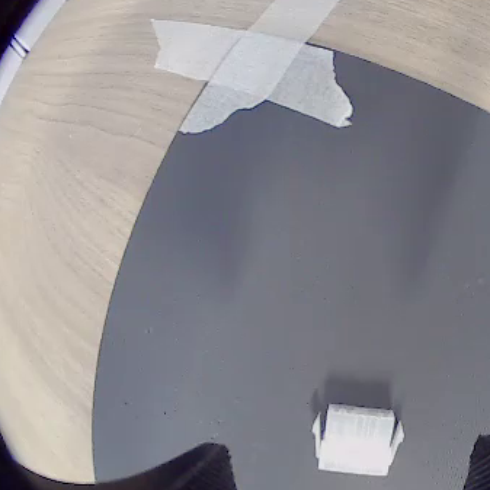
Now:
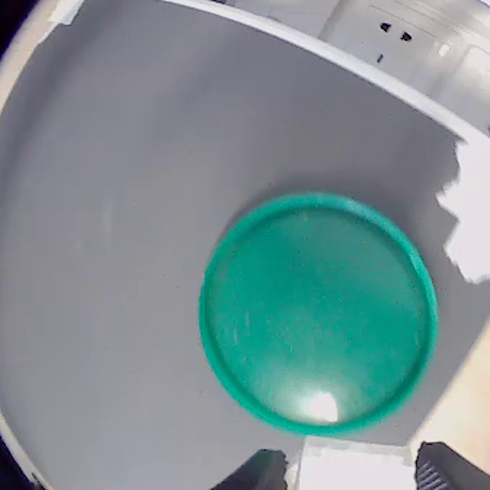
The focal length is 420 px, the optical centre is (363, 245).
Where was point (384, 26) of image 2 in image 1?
out of view
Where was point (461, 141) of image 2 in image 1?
out of view
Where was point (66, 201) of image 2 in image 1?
out of view
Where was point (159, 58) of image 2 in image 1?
out of view
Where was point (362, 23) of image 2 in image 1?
out of view
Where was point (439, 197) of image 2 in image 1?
out of view
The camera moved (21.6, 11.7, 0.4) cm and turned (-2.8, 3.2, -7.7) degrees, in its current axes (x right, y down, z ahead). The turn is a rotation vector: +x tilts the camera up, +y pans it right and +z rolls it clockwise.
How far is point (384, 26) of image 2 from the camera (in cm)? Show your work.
Same point in image 1: out of view, so can't triangulate
Estimated depth ≈ 24.7 cm
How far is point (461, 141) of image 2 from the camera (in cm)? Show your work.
Same point in image 1: out of view, so can't triangulate
Estimated depth ≈ 15.4 cm
